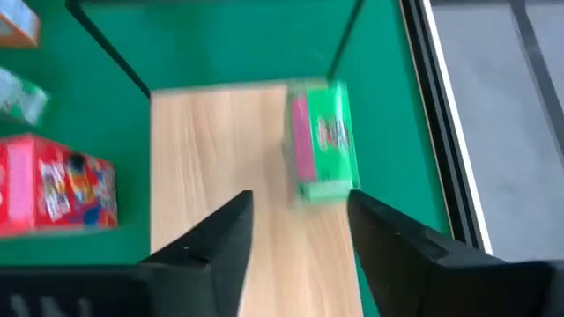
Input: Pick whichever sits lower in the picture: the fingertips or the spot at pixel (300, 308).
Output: In the picture, the spot at pixel (300, 308) appears lower than the fingertips.
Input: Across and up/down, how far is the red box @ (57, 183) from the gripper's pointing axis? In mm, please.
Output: Move 195 mm to the left and 47 mm down.
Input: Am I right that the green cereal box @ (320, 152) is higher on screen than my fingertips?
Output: Yep.
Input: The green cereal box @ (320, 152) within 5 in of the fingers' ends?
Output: Yep
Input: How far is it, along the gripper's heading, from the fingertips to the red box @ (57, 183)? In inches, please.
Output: Close to 4.7 in.
